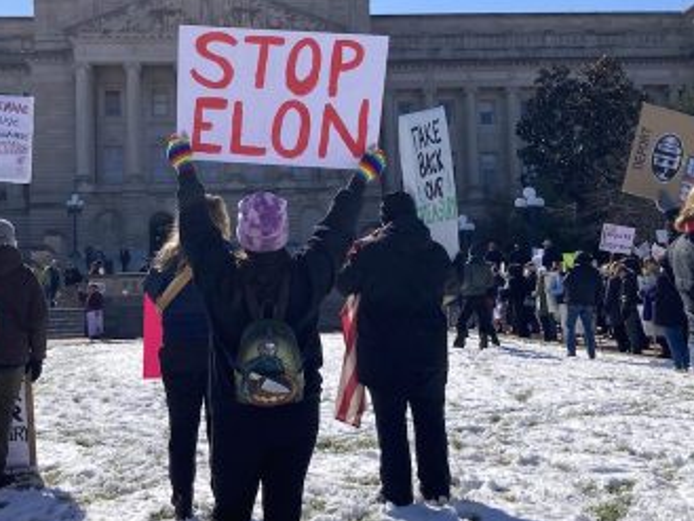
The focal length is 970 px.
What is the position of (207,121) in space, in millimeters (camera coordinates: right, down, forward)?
(-803, -804, 5517)

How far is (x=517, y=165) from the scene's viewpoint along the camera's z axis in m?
67.6

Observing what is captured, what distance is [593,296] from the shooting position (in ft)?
51.3

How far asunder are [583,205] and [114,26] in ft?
96.2

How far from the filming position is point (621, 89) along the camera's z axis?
48694 millimetres

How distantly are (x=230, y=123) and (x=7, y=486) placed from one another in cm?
337

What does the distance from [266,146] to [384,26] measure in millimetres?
63894

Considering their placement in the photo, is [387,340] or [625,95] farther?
[625,95]

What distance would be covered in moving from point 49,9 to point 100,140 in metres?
9.03

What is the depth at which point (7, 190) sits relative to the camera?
60.3 metres

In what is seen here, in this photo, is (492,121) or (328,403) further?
(492,121)

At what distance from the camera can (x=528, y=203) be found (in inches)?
1111

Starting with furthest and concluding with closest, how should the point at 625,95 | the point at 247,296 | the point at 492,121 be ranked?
the point at 492,121
the point at 625,95
the point at 247,296

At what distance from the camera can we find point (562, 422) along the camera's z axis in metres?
9.13

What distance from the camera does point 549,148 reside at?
4938cm

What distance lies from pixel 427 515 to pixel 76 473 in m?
2.85

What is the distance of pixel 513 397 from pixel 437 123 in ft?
12.2

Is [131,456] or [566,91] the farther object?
[566,91]

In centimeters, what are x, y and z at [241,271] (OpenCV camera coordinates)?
(-46, 5, 416)

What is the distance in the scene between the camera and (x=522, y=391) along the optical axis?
11.2 m

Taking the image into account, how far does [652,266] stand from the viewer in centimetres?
1630

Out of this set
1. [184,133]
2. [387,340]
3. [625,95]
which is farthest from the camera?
[625,95]

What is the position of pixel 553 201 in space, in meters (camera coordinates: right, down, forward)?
(10.03, -2.90, 48.48)
